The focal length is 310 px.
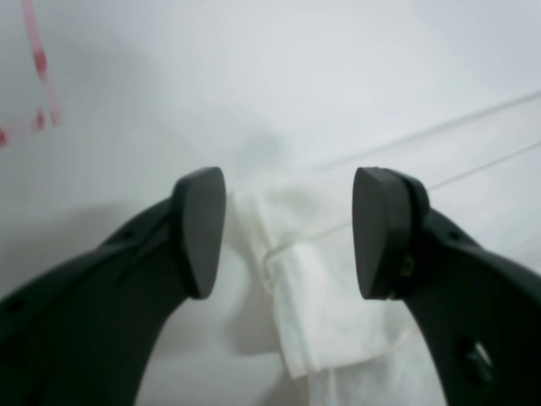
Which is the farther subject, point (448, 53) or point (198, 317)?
point (198, 317)

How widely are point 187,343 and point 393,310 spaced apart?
0.467 ft

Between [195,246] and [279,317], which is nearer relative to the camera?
[195,246]

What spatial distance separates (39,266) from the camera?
0.825 feet

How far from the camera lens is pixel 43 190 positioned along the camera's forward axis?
0.245 m

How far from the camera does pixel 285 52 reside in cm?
18.5

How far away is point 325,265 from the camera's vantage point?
0.187 meters

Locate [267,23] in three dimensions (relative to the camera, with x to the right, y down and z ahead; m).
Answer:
(-0.001, -0.108, 0.187)

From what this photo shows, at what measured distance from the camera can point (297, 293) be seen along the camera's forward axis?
0.180 meters

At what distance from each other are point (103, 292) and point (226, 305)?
0.491 ft

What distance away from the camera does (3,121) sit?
0.251m

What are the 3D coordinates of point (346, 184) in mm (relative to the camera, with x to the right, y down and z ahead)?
(45, -11, 179)

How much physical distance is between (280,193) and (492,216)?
0.121 m

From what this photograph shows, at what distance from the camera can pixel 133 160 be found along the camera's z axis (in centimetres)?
22.1

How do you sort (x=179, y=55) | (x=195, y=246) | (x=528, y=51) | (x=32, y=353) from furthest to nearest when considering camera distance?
(x=179, y=55)
(x=528, y=51)
(x=195, y=246)
(x=32, y=353)

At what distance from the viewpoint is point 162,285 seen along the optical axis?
85 mm

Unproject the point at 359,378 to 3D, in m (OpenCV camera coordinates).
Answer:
(0.055, 0.108, 0.184)

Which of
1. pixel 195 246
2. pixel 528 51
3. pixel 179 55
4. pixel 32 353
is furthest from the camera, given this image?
pixel 179 55

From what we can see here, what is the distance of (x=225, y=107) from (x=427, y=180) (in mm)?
131

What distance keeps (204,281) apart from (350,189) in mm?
110

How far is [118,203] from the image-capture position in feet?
0.744

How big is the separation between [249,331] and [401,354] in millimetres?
97
